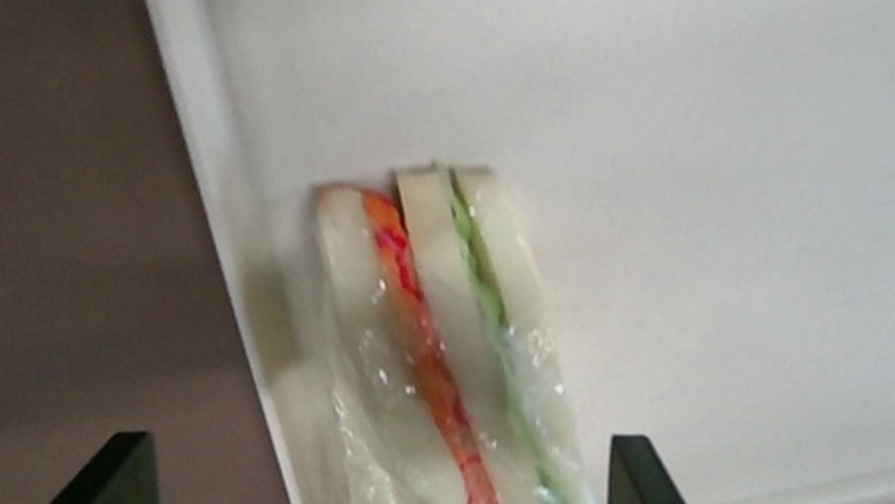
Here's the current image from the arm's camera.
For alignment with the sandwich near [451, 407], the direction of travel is right.
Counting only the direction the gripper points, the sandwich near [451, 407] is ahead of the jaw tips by 0.4 in.
